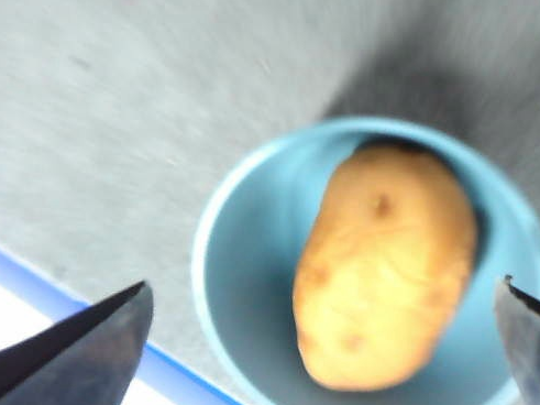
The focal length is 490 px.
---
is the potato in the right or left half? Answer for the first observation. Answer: right
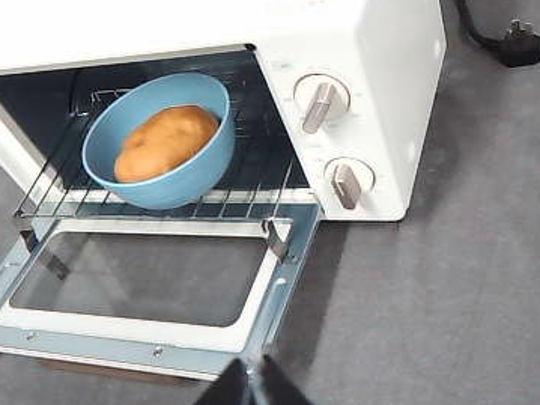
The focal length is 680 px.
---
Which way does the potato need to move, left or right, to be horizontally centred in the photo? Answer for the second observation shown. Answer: right
